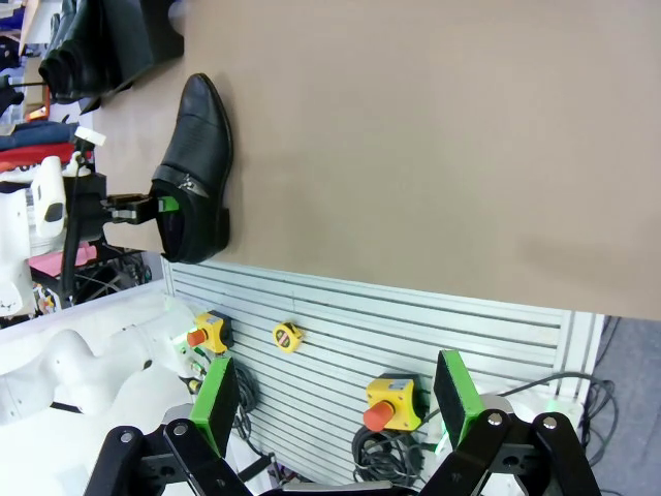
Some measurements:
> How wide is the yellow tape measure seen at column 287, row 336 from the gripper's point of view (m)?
Approximately 0.059 m
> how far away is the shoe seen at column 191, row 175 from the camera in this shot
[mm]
Approximately 487 mm
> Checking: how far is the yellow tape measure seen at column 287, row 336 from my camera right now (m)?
Approximately 0.727 m
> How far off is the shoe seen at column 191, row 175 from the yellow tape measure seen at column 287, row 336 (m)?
Approximately 0.378 m
